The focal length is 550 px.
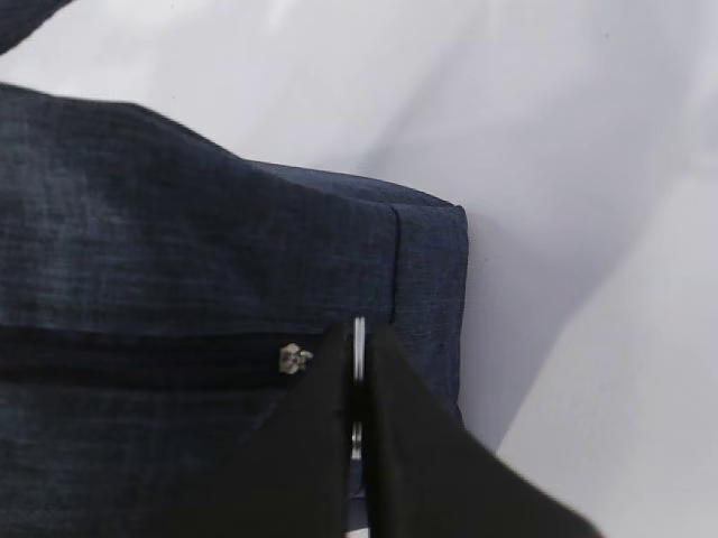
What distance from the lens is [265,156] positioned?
1.092 feet

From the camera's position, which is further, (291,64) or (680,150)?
(291,64)

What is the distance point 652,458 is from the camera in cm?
20.8

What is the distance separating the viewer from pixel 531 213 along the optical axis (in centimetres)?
24.7

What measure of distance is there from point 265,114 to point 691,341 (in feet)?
0.832

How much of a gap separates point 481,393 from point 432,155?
118mm

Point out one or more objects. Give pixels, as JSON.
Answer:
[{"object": "zipper slider", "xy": [294, 356]}]

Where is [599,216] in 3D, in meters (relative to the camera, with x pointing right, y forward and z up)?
(0.100, 0.232, 0.013)

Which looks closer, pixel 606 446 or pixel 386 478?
pixel 386 478

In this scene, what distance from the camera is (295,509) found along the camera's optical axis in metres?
0.060

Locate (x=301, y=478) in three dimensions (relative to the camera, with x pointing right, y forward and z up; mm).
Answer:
(-7, 68, -28)

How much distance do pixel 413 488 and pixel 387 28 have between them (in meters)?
0.286

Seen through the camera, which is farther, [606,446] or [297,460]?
[606,446]

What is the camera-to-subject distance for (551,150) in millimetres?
248

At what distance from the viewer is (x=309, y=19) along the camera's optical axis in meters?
0.338

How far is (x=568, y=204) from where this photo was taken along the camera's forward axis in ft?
0.786

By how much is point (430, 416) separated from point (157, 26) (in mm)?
412

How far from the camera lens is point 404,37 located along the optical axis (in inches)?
11.84
